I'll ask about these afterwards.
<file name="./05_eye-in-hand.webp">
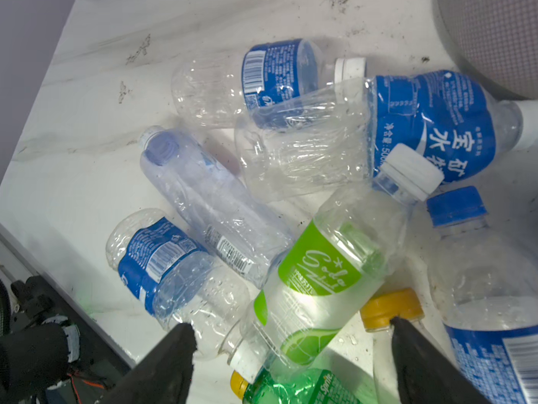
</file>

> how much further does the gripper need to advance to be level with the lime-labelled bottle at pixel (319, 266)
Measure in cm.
The gripper's remaining advance to be level with the lime-labelled bottle at pixel (319, 266) is 5.6 centimeters.
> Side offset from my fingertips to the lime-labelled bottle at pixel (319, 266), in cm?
Lining my fingers up with the lime-labelled bottle at pixel (319, 266) takes a sideways move of 2.0 centimeters to the right.
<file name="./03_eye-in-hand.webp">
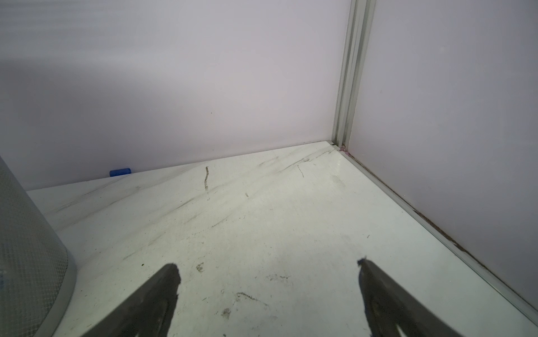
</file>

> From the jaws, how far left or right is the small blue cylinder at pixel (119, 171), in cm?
The arm's lateral step to align the jaws with the small blue cylinder at pixel (119, 171) is 29.8 centimeters to the left.
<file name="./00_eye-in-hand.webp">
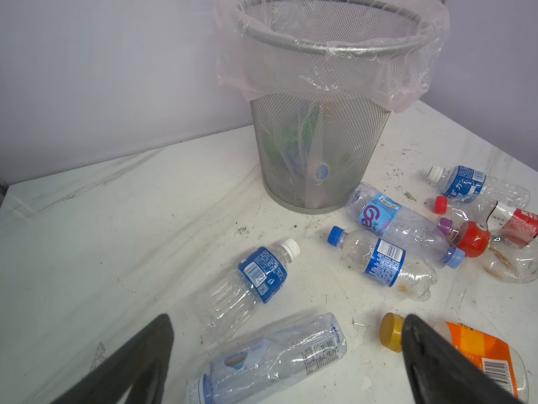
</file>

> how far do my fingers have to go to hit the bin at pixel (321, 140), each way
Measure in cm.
The displacement from the fingertips to the bin at pixel (321, 140) in the end-effector frame is 4.9 centimeters to the right, 1.4 centimeters up and 25.8 centimeters forward.
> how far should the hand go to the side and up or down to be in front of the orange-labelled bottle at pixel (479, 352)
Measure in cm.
You point straight at the orange-labelled bottle at pixel (479, 352) after moving 23.8 centimeters to the right and 19.8 centimeters down.
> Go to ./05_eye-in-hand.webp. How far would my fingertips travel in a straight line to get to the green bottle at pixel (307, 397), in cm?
Distance from the claw tips to the green bottle at pixel (307, 397) is estimated at 12.7 centimeters.
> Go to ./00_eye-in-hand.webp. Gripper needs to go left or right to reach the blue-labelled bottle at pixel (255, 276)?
Relative to the gripper, the blue-labelled bottle at pixel (255, 276) is on the left.
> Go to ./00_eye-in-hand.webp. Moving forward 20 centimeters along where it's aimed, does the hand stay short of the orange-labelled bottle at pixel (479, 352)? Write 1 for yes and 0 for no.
0
